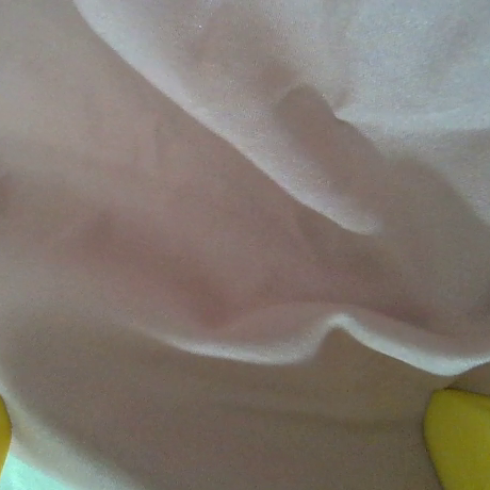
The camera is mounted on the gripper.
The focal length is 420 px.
In the plane normal to the approach direction, the tool must move to align with the pink shorts at <214, 213> by 0 millimetres to the left and 35 millimetres up.
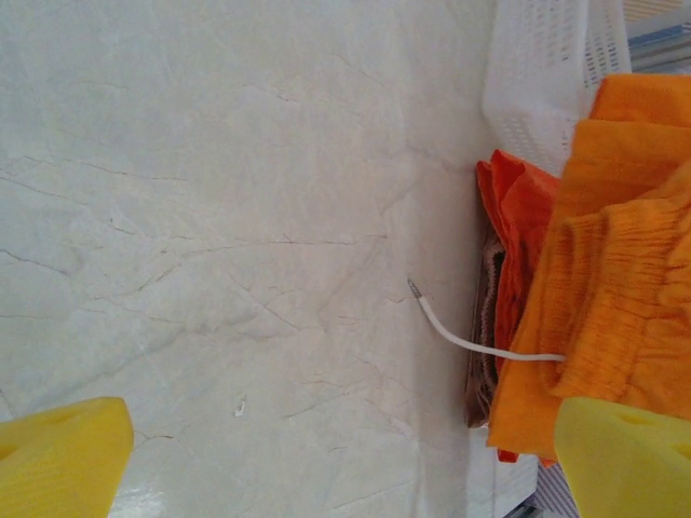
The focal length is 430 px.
In the plane normal to the approach direction, the tool must move to align with the white lattice basket at <540, 76> by 186 millimetres to the right and 55 millimetres up.
